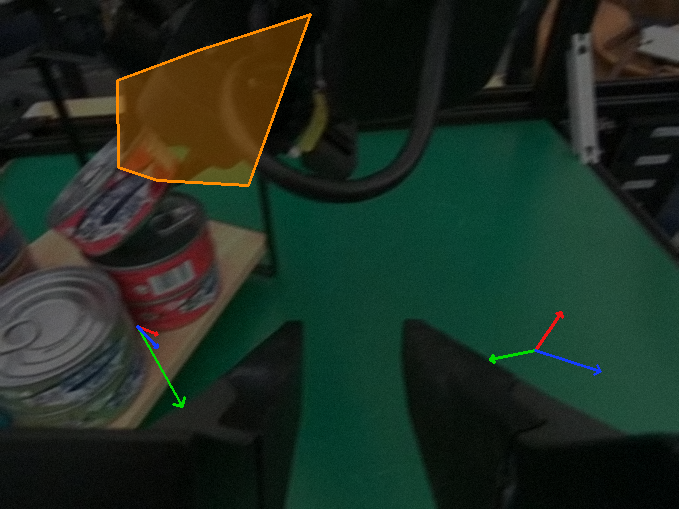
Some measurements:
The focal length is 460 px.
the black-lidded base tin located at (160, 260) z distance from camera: 0.277 meters
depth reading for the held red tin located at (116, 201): 0.251 meters
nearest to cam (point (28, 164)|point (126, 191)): point (126, 191)
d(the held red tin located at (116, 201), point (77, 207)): 0.022 meters
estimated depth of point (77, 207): 0.249 meters
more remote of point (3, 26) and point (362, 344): point (3, 26)
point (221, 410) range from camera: 0.061 meters
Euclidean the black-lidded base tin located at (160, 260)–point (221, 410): 0.236 meters
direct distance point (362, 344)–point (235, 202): 0.229 meters
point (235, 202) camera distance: 0.499 meters
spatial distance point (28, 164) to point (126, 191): 0.428 meters
